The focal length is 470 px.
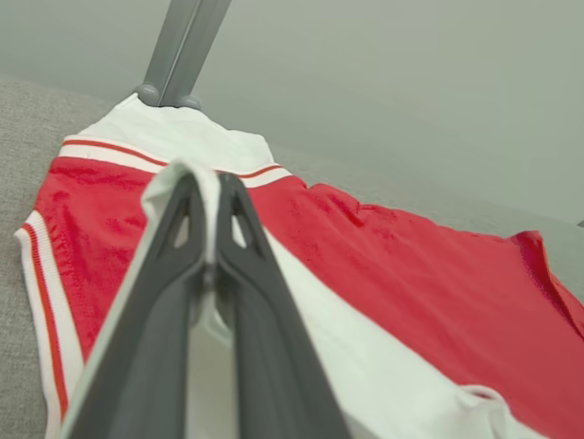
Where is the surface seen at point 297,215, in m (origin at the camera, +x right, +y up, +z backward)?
(0.003, 0.003, -0.302)

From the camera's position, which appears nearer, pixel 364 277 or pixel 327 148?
pixel 364 277

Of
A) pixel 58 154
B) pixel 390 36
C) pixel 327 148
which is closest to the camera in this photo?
pixel 58 154

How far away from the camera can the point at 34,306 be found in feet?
0.577

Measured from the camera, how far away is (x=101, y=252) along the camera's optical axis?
193 mm

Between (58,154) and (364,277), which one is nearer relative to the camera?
(58,154)

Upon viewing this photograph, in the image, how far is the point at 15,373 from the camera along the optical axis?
15.9cm

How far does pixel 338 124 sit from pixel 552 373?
51.5cm

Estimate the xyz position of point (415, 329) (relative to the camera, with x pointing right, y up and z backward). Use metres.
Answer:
(0.067, -0.060, -0.287)

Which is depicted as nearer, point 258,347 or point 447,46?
point 258,347

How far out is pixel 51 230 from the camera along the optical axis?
7.40 inches

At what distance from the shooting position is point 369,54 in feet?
2.281

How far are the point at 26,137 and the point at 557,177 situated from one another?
102.6 centimetres

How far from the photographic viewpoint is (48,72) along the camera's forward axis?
1.856 ft

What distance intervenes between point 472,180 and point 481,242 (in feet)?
1.890

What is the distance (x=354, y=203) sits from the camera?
33.4 centimetres

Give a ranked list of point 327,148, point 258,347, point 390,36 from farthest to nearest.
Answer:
point 327,148, point 390,36, point 258,347

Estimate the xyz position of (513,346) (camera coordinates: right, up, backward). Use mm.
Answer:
(136, -78, -330)

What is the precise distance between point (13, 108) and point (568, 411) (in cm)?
38.3

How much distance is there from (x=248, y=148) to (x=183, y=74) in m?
0.343

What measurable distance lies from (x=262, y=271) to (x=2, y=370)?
0.135m

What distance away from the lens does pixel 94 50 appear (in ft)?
1.855

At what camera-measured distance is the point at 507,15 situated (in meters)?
0.716
